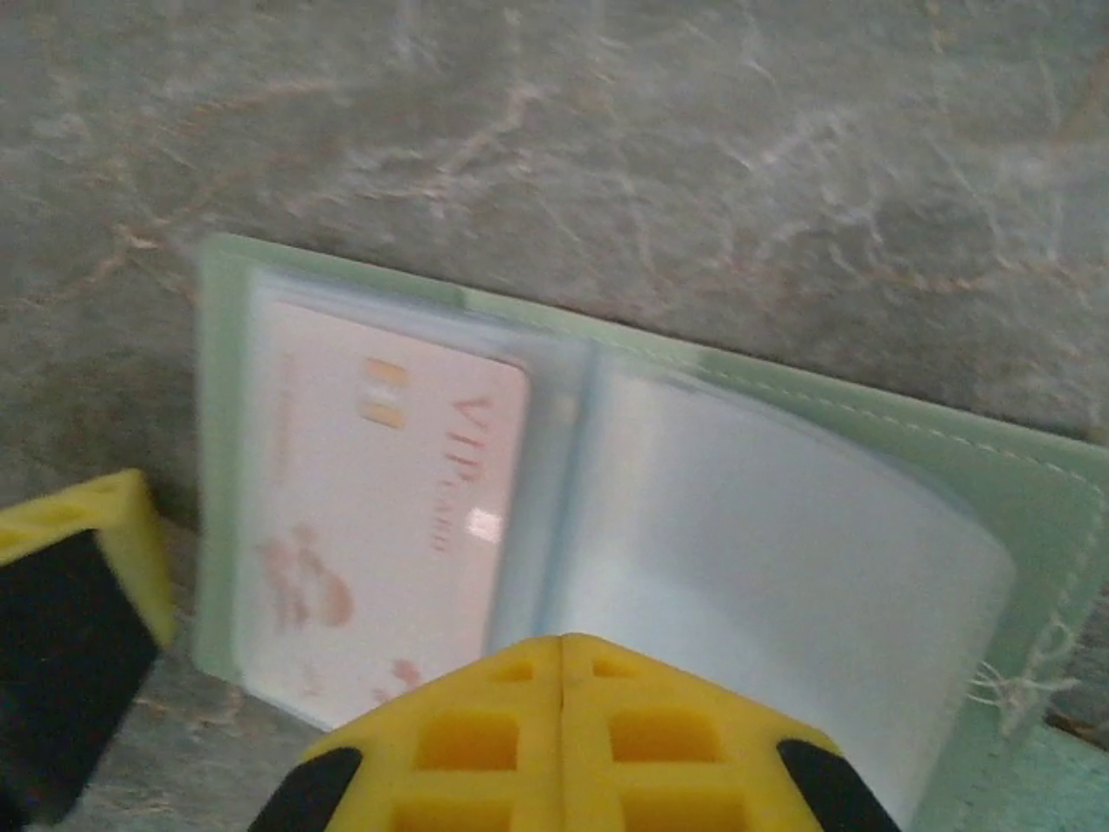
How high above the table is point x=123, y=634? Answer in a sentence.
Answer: Its height is 1 inch.
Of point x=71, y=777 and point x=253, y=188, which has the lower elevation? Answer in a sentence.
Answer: Point x=253, y=188 is lower.
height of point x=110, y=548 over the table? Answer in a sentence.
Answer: It's 1 inch up.
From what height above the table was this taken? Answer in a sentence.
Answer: It's 4 inches up.
